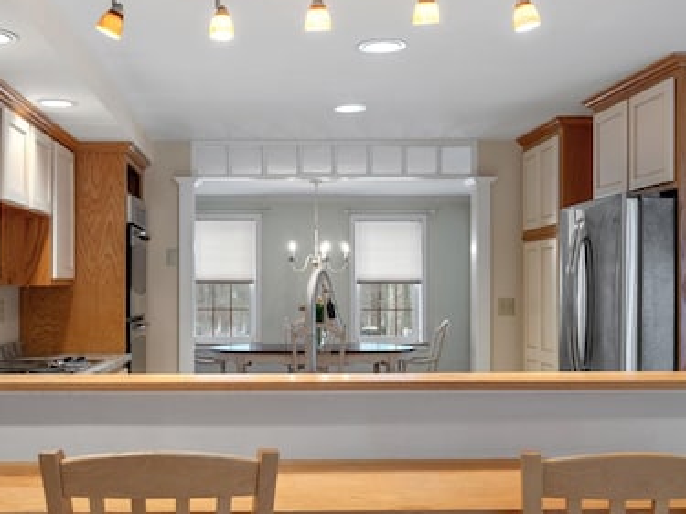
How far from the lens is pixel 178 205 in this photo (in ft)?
19.5

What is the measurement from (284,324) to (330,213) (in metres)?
1.35

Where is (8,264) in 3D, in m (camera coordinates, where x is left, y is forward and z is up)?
(1.77, 4.48, -0.04)

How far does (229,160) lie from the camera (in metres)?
5.97

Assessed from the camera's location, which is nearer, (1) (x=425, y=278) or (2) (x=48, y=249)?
(2) (x=48, y=249)

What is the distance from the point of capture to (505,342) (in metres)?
6.04

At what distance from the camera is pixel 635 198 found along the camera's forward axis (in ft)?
13.0

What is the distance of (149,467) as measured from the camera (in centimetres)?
148

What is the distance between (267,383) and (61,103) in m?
2.36

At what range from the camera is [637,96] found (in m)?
4.36

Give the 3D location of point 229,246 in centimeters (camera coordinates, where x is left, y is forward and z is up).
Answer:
(127, 968, 12)

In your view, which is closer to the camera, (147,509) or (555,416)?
(147,509)

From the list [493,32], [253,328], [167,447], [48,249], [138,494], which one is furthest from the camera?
[253,328]

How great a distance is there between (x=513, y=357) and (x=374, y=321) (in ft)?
12.6

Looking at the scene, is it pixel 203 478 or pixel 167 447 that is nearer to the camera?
pixel 203 478

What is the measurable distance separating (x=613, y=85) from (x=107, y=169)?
2.82 m

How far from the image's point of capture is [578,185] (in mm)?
5298

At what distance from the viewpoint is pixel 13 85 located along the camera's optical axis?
3547 millimetres

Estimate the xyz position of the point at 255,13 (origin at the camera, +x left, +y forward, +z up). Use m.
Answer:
(0.32, 3.22, 0.89)

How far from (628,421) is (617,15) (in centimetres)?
171

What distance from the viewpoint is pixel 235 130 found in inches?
221

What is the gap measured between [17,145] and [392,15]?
71.0 inches

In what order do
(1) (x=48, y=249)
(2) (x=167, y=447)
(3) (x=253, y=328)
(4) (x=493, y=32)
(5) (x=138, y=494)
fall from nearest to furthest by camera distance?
(5) (x=138, y=494)
(2) (x=167, y=447)
(4) (x=493, y=32)
(1) (x=48, y=249)
(3) (x=253, y=328)
